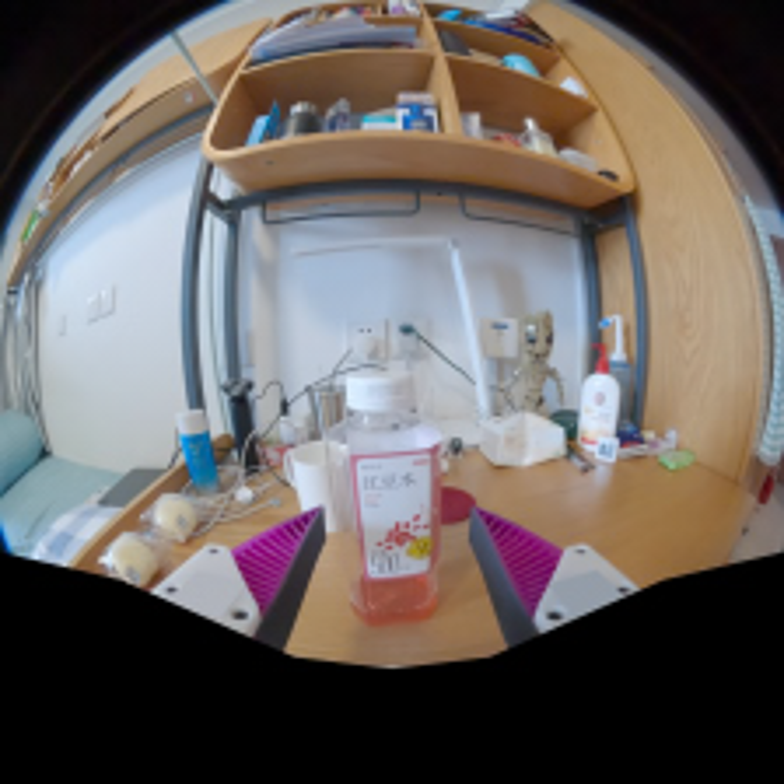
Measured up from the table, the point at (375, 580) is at 5.7 centimeters.
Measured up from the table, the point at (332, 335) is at 21.0 centimeters.
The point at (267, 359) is 16.8 centimeters above the table.
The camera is 21.5 centimeters above the table.
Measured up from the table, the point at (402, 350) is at 17.2 centimeters.
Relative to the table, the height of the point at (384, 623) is 0.0 centimeters.
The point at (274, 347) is 19.3 centimeters above the table.
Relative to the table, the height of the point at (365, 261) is 36.2 centimeters.
